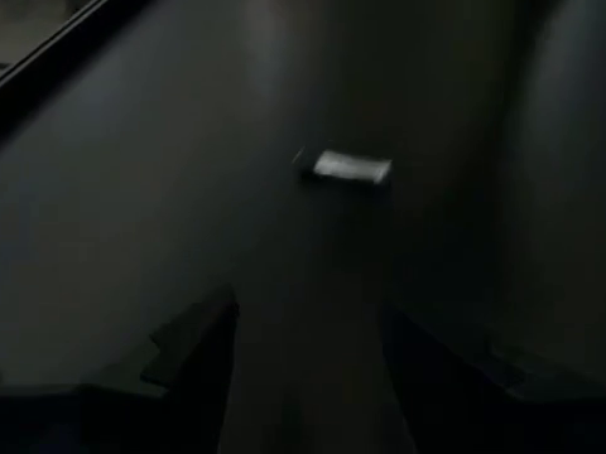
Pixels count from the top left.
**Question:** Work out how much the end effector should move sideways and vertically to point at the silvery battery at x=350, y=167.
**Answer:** right 32 mm / up 16 mm

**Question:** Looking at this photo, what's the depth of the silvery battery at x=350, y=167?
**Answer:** roughly 202 mm

